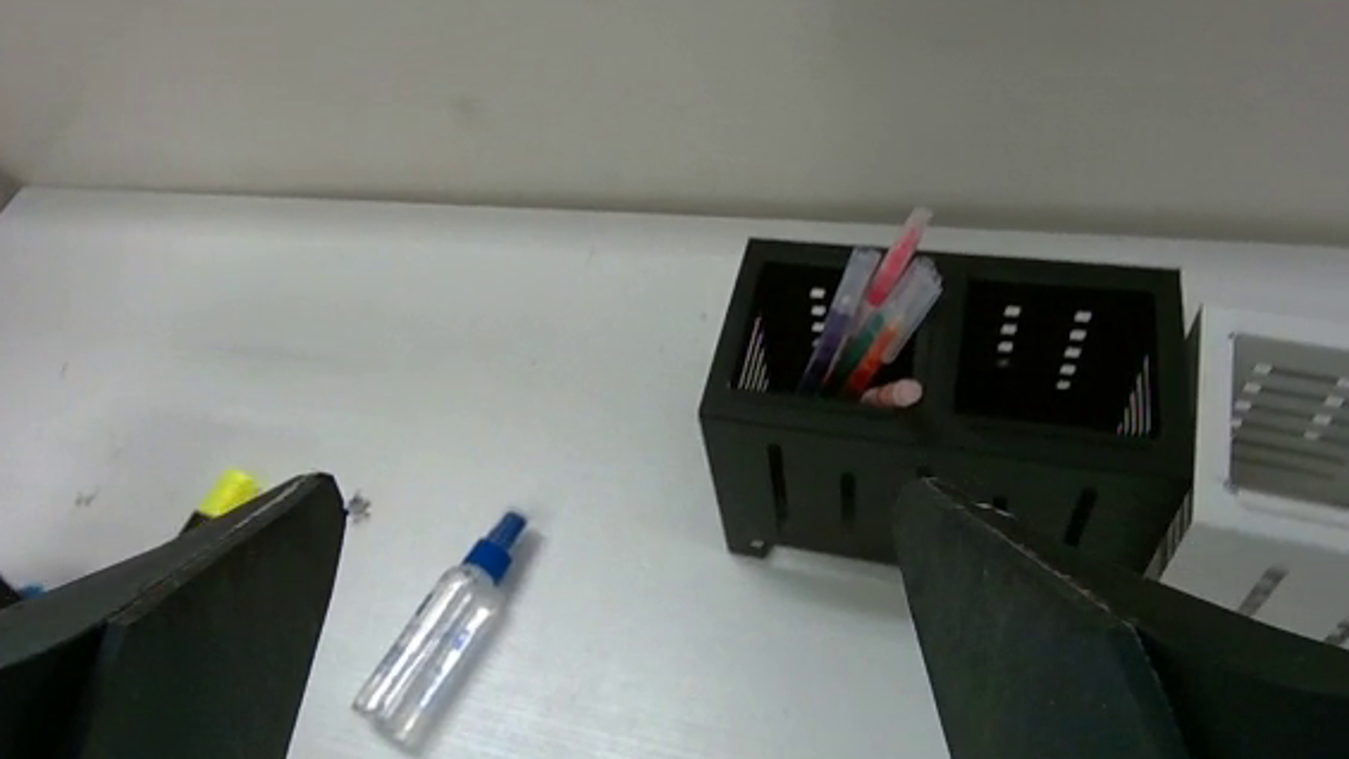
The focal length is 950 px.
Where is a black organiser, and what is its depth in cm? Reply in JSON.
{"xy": [1042, 371], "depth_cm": 44.5}
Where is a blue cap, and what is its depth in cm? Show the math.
Pixel: (490, 554)
Endpoints: (484, 568), (518, 513)
Apparent size = √((518 − 484)² + (568 − 513)²) = 65 px
Real size ≈ 3.5 cm
Distance = focal length × real size ÷ apparent size = 950 × 3.5 ÷ 65 = 51.2 cm
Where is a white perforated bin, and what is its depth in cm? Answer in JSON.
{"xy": [1276, 538], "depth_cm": 31.9}
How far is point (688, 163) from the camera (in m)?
0.63
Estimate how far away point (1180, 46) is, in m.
0.48
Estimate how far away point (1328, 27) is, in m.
0.45
